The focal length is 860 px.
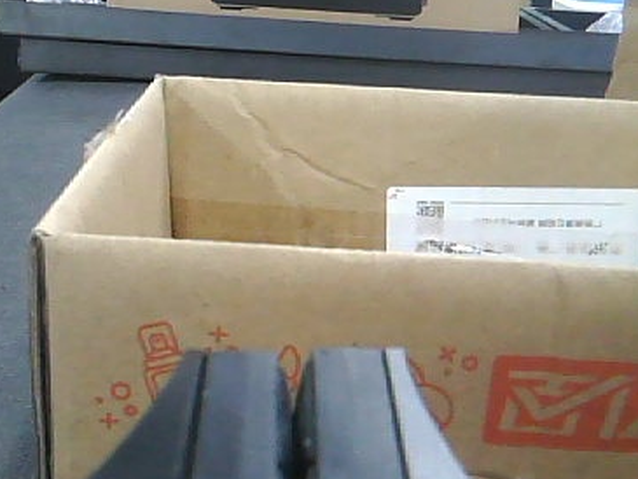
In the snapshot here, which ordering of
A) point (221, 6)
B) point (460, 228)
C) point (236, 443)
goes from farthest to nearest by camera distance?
point (221, 6) → point (460, 228) → point (236, 443)

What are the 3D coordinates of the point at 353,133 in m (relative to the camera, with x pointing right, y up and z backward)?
(0.015, 0.046, -0.372)

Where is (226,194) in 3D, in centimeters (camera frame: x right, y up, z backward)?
(-4.1, 2.0, -38.3)

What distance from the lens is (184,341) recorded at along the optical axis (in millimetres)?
226

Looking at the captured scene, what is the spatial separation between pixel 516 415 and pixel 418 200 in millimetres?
131

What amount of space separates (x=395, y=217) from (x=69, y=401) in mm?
160

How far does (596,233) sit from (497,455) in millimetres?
155

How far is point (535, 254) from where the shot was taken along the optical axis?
35.6cm

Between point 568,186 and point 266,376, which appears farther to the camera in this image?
point 568,186

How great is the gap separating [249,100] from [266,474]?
11.49 inches

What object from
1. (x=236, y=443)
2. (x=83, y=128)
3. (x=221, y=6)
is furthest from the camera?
(x=221, y=6)

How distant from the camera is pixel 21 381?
42.8 centimetres

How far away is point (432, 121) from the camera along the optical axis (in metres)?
0.372

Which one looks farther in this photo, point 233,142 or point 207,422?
point 233,142

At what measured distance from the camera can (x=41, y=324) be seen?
22.6cm

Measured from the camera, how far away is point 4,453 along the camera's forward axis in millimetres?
379

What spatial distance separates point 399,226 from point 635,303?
138 millimetres

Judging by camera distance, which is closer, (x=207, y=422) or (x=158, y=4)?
(x=207, y=422)

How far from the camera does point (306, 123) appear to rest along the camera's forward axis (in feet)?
1.206

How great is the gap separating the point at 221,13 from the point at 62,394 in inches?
31.66

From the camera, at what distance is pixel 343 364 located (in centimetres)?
9.8

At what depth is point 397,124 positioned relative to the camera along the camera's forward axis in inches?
14.66

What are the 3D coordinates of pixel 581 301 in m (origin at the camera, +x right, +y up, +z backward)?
(0.065, -0.015, -0.221)
